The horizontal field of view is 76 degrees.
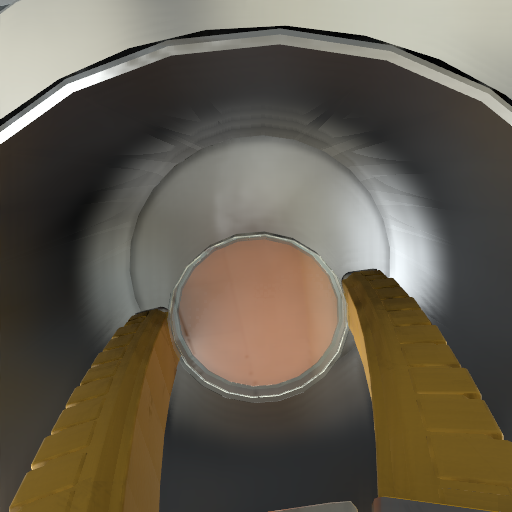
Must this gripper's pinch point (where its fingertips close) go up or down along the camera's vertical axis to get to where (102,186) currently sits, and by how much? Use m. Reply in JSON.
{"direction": "up", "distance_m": 0.065}

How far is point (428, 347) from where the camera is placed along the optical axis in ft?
0.290

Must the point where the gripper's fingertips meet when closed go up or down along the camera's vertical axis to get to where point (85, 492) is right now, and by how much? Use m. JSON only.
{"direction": "down", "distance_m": 0.017}

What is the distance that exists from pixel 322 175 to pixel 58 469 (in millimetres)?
228

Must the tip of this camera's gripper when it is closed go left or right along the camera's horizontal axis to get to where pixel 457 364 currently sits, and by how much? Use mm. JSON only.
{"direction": "right", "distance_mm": 48}

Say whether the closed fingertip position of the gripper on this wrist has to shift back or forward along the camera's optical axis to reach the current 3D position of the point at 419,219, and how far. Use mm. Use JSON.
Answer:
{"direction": "forward", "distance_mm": 23}

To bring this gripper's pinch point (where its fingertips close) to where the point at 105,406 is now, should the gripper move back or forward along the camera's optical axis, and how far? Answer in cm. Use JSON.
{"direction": "back", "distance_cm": 7.3}

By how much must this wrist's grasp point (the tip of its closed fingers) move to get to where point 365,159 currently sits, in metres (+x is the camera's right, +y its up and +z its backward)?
(0.062, 0.087, -0.024)

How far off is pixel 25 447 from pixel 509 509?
0.169m

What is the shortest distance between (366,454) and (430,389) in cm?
15.6

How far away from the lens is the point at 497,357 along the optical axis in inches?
5.84

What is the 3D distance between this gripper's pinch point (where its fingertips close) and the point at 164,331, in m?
0.047

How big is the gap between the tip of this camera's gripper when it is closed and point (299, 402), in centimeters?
13.7

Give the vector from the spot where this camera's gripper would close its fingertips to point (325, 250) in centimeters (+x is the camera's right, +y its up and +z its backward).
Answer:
(5.5, 3.6, -9.7)

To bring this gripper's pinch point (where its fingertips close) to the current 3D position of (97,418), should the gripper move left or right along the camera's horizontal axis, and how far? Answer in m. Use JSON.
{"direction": "left", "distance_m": 0.044}

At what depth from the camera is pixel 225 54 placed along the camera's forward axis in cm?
7.4

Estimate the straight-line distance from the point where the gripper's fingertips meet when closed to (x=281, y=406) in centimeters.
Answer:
13.8

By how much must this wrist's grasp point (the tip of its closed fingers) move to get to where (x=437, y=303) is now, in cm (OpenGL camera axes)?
(10.8, 0.2, -3.1)

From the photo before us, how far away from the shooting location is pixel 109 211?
19.1 cm

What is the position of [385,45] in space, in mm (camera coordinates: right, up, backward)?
(28, 46, -71)
